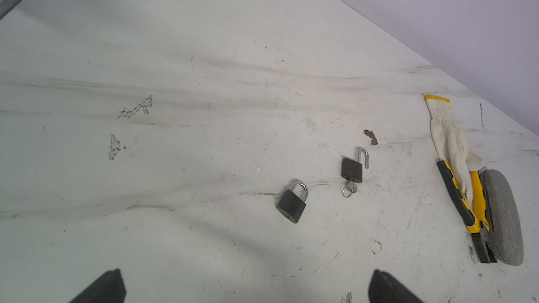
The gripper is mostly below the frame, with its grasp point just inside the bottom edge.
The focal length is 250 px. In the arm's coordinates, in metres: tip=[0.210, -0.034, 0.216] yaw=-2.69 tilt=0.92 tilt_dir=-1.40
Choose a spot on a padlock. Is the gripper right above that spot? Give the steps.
Padlock: pixel (291, 206)
Where the gripper would land: (180, 270)
Gap right in the picture ≈ 0.133 m
Gap up in the picture ≈ 0.070 m
Picture right, in the arm's axes = (cos(yaw), sin(yaw)) = (cos(-2.69), sin(-2.69)) = (-0.900, -0.436)
Picture up, in the arm's axes = (-sin(yaw), cos(yaw)) = (0.436, -0.900)
Move = gap right * picture right + gap up * picture up = 0.133 * (-0.900, -0.436) + 0.070 * (0.436, -0.900) = (-0.089, -0.121) m
New position = tip + move = (0.210, -0.034) + (-0.089, -0.121) = (0.121, -0.155) m
Length of the move = sqrt((-0.089)^2 + (-0.121)^2) = 0.150 m
Lined up (within 0.02 m)? 0.150 >= 0.02, so no
